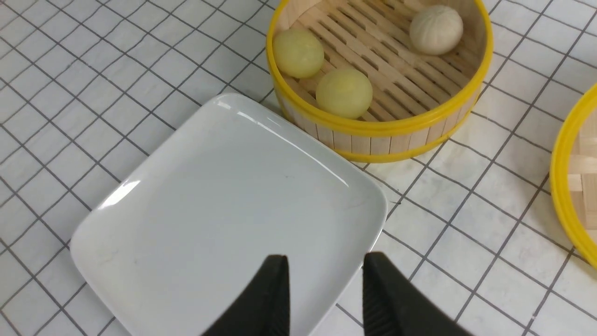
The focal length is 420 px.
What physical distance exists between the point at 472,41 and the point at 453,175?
14.1cm

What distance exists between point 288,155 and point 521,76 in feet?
0.867

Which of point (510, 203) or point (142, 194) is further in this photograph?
point (142, 194)

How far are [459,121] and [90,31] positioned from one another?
0.493 meters

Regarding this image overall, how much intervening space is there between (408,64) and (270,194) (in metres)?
0.201

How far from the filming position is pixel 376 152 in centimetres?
41.3

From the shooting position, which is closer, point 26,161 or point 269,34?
point 269,34

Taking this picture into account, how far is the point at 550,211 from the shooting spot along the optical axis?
387 mm

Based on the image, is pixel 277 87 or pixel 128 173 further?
pixel 128 173

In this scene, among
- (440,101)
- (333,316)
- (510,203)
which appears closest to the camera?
(333,316)

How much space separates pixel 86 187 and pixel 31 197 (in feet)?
0.207

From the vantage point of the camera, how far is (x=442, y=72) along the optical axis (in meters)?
0.443

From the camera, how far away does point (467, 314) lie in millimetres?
357

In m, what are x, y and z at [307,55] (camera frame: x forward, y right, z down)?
(0.435, 0.000, -0.124)

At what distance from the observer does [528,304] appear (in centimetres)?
35.5

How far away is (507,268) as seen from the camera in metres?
0.370

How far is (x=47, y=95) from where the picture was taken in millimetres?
532

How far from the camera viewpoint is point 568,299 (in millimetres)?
353

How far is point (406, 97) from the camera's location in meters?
0.430

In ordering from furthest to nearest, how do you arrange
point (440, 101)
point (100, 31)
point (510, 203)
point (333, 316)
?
point (100, 31), point (440, 101), point (510, 203), point (333, 316)

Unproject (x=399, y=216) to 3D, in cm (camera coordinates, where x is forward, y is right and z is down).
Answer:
(40.3, 8.8, 3.8)

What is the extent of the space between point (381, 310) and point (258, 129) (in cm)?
38.2

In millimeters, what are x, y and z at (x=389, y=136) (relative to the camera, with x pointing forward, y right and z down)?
(386, 75, -36)
